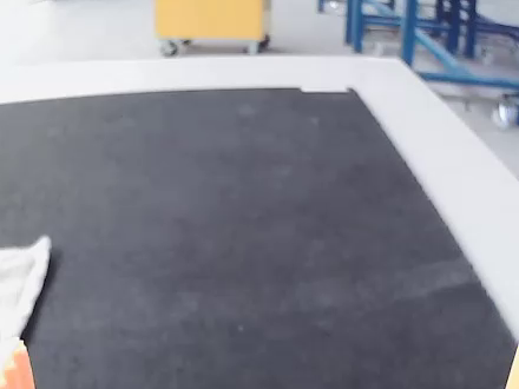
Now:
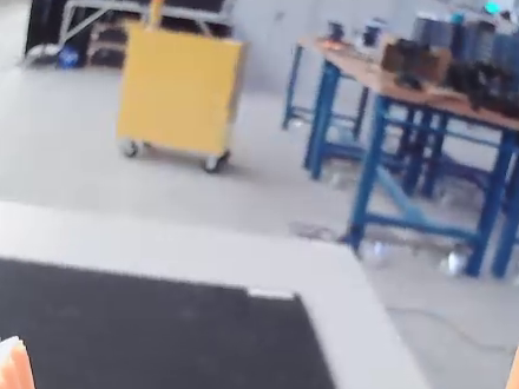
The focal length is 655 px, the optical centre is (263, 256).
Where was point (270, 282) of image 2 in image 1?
[322, 83]
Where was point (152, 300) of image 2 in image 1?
[207, 104]
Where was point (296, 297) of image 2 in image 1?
[351, 89]
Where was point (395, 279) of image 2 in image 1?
hidden
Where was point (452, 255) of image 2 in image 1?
[502, 106]
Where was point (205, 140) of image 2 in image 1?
[244, 27]
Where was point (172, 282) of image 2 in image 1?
[226, 90]
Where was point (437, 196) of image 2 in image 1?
[479, 56]
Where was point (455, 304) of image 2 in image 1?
[514, 148]
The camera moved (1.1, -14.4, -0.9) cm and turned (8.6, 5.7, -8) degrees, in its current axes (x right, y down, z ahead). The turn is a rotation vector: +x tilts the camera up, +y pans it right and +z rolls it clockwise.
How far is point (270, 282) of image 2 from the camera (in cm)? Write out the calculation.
Same point in image 1: (322, 83)
Lens distortion: too large to triangulate
Estimated depth ≈ 97.5 cm
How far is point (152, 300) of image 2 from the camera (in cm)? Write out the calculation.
Same point in image 1: (207, 104)
Lens distortion: too large to triangulate
Estimated depth ≈ 84.8 cm
